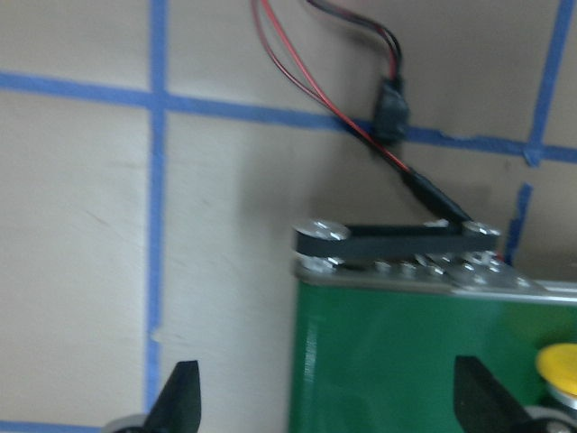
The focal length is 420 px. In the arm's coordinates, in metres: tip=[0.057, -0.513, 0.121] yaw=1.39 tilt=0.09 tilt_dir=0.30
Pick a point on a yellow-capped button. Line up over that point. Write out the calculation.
Yellow-capped button: pixel (557, 358)
Going straight down, the gripper lands at: (308, 298)
Gap right in the image ~ 0.139 m
Gap up in the image ~ -0.039 m
Image right, in the arm's axes = (cos(yaw), sin(yaw)) = (cos(1.39), sin(1.39)) = (0.180, 0.984)
Image up, in the arm's axes = (-sin(yaw), cos(yaw)) = (-0.984, 0.180)
Move = gap right * image right + gap up * image up = 0.139 * (0.180, 0.984) + (-0.039) * (-0.984, 0.180) = (0.063, 0.130) m
New position = tip + move = (0.057, -0.513) + (0.063, 0.130) = (0.120, -0.383) m
Length of the move = sqrt(0.063**2 + 0.130**2) = 0.144 m
Lined up before moving (within 0.02 m)? 0.144 >= 0.02, so no
